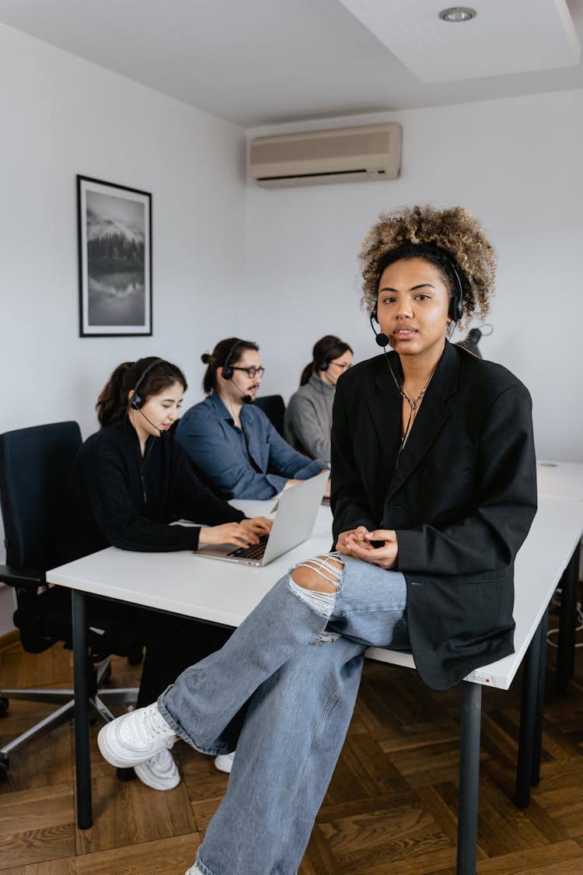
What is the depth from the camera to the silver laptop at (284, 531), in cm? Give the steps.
Edges: (206, 556), (327, 472)
True size across the line of sight ≈ 38.9 cm
Apparent size = √((327 - 206)² + (556 - 472)²) = 147 px
Focal length ≈ 750 px
Distance = focal length × true size / apparent size = 750 × 38.9 / 147 = 198.5 cm
